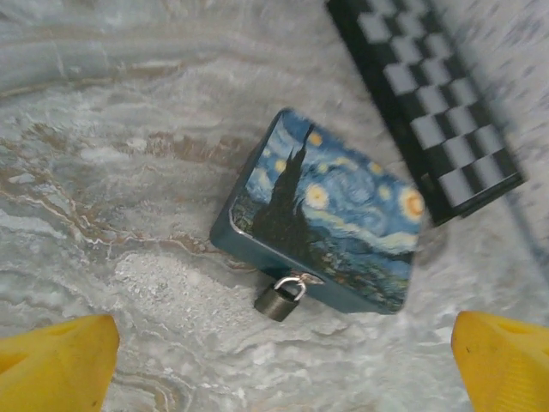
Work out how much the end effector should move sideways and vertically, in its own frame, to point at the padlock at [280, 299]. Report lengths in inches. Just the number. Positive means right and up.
-0.1, -5.1
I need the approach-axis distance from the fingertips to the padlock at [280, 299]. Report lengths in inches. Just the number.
6.4
